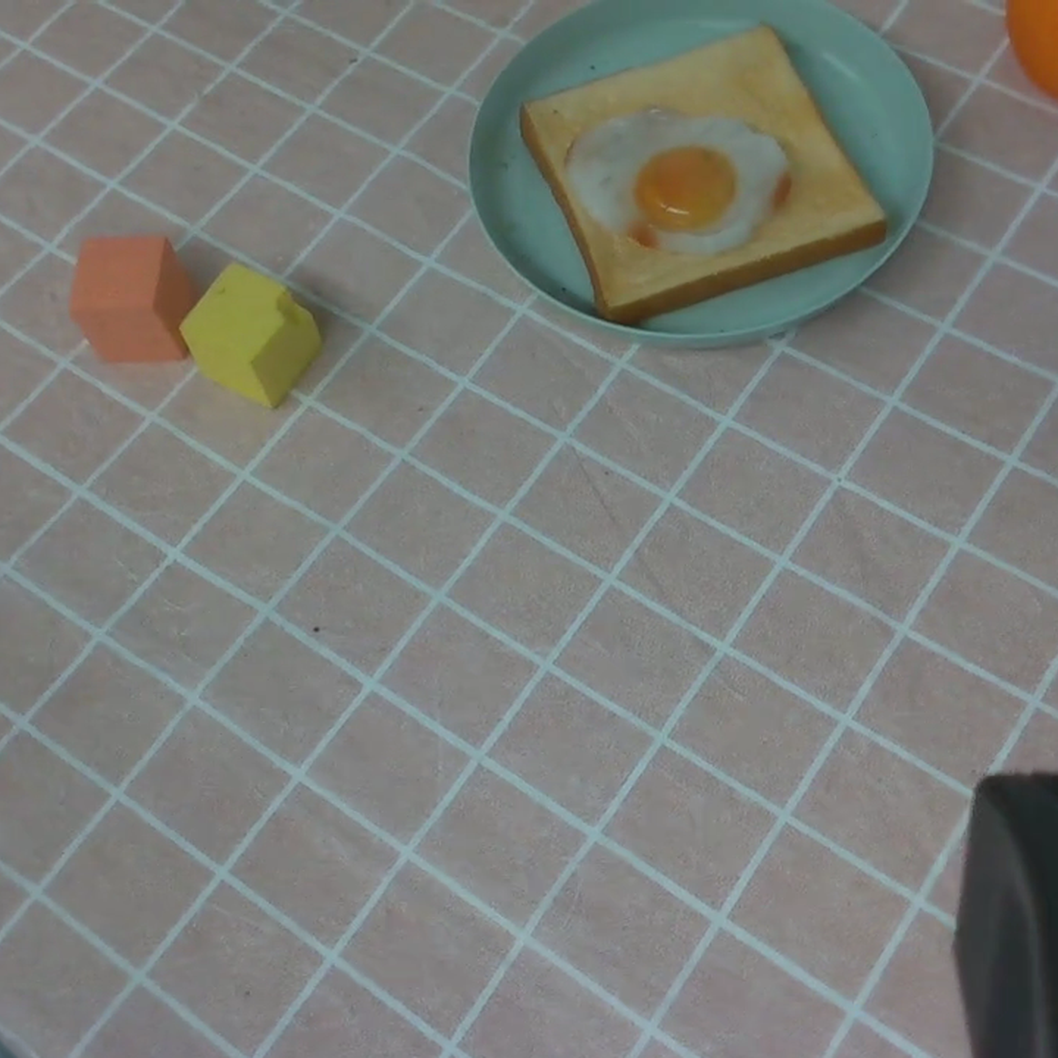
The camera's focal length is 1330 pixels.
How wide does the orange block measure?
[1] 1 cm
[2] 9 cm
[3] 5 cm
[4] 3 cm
3
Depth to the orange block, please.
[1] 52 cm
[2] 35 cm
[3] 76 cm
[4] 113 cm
1
